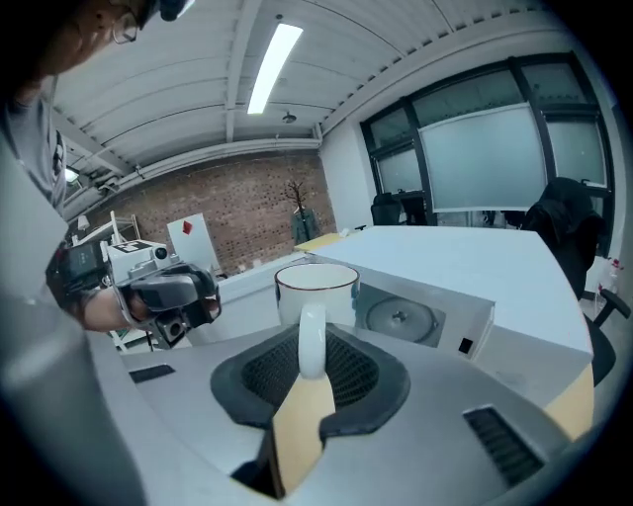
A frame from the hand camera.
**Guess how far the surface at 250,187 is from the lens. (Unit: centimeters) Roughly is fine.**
Close to 254 centimeters.

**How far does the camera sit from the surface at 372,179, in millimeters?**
2420 millimeters.

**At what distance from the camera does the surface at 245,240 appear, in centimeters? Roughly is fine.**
It's 266 centimeters away.

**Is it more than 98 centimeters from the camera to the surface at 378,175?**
yes

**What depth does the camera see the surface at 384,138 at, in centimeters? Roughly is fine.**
About 207 centimeters from the camera.

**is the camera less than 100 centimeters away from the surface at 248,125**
no

